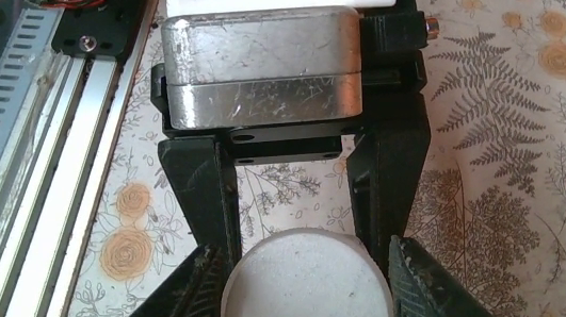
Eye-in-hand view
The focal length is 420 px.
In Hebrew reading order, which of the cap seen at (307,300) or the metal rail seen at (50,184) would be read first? the cap
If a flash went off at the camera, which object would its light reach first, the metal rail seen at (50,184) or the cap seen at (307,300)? the cap
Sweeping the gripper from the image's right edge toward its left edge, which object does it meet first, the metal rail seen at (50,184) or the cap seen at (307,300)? the cap
